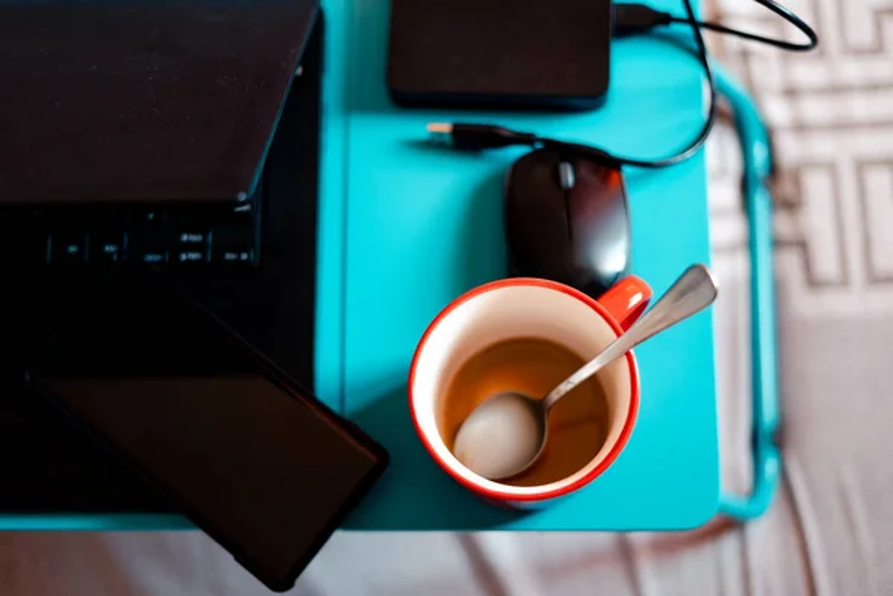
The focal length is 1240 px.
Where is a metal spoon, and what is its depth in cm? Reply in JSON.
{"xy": [527, 417], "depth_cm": 51.0}
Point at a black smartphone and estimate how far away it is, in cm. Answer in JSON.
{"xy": [207, 420], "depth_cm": 52.9}
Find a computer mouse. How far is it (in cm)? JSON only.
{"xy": [567, 219], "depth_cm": 54.0}
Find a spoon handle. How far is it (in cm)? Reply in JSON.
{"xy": [649, 325], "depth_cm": 46.6}
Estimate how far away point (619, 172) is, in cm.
56.1
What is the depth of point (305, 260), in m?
0.553
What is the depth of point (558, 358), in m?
0.519
